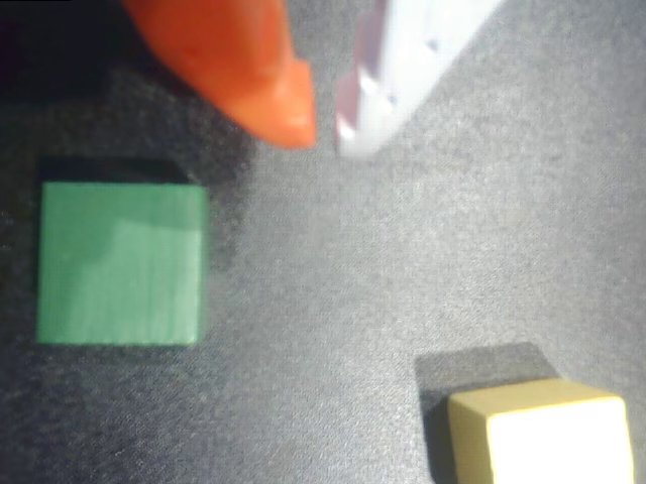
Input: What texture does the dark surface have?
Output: It has a fine, grainy, fabric-like texture.
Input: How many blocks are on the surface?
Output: There are two blocks on the surface.
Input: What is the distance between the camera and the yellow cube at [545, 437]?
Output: The distance between the lens and the yellow cube at [545, 437] is 130 millimeters.
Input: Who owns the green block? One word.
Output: Unknown
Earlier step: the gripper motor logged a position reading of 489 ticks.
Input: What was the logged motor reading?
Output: The logged motor reading was 489 ticks.
